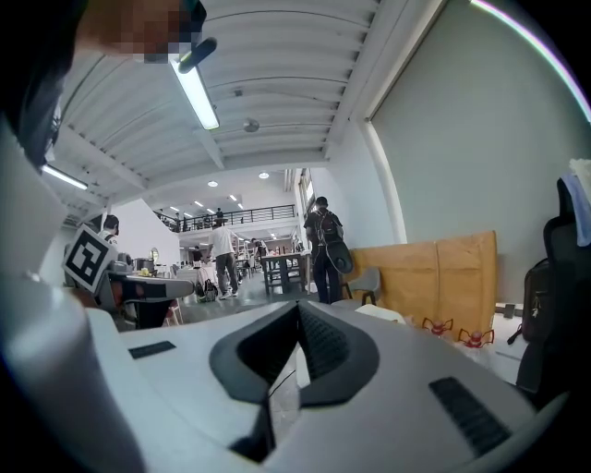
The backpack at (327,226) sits 188 cm from the camera.
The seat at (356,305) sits 131 cm from the camera.
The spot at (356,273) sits 182 cm from the camera.
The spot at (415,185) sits 101 cm from the camera.
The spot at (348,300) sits 147 cm from the camera.
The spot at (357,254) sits 179 cm from the camera.
